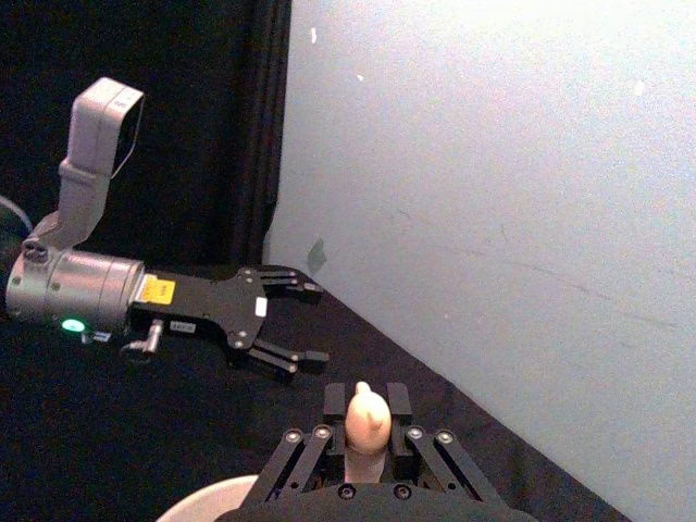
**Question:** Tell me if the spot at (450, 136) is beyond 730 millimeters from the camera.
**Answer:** no

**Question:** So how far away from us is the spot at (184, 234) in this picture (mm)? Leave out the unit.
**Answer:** 926

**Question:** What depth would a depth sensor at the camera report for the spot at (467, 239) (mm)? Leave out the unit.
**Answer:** 527

